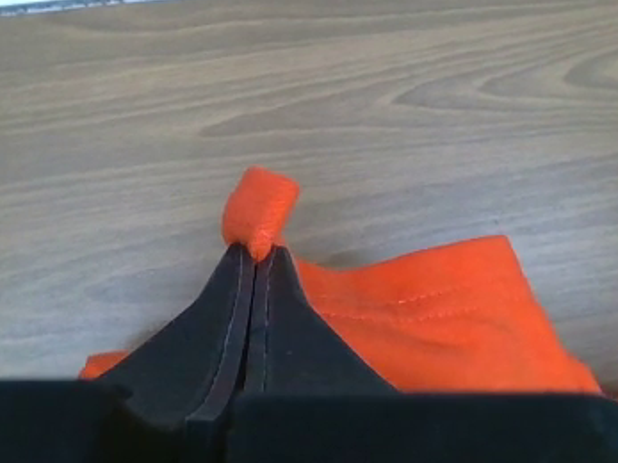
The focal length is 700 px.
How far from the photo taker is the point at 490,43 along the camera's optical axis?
1.172 feet

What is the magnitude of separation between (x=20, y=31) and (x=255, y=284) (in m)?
0.272

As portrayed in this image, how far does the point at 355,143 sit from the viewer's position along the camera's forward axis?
1.134 ft

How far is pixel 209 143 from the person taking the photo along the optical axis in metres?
0.338

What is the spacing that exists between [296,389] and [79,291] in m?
0.271

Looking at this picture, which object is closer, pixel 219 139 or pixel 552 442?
pixel 552 442

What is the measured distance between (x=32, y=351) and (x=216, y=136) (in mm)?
132

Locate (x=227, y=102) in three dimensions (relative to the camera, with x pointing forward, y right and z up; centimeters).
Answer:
(34.0, -4.1, 6.4)

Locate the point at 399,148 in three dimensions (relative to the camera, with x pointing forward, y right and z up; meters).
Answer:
(0.348, 0.045, 0.042)

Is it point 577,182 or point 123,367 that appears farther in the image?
point 577,182

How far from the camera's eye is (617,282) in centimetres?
35.6

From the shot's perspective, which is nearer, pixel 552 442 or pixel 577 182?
pixel 552 442

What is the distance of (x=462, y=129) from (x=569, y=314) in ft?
0.347

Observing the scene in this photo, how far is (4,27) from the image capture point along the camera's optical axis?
330mm

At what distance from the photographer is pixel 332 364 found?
85 mm

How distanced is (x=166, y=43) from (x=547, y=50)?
19.7 centimetres

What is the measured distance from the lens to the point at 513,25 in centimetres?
35.9

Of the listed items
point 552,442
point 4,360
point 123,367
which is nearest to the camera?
point 552,442

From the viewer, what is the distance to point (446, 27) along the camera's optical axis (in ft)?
1.164

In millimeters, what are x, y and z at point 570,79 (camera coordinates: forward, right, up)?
(361, 136, 79)

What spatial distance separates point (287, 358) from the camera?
0.087 metres

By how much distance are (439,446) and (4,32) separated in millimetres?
351

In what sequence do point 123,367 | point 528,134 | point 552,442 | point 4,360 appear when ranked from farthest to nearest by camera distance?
point 528,134 > point 4,360 > point 123,367 > point 552,442
